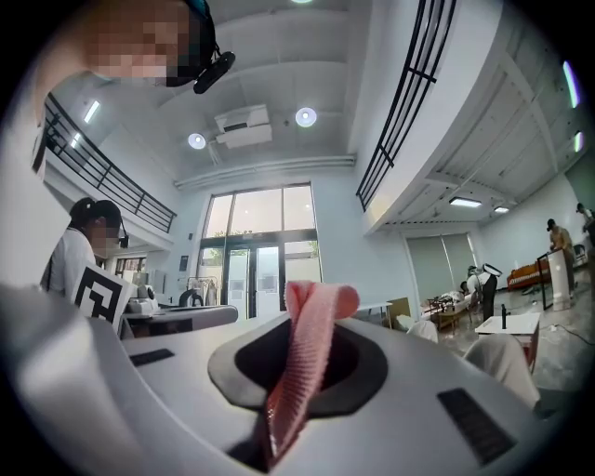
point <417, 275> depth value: 302.1 centimeters
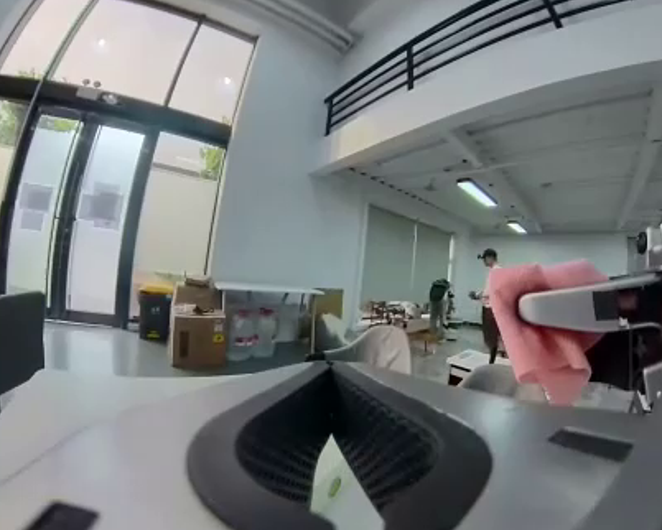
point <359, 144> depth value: 260.9 centimeters
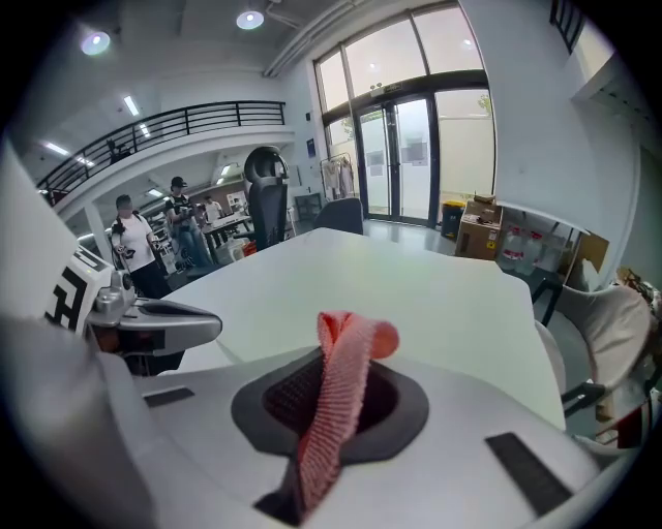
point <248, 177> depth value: 54.5 centimeters
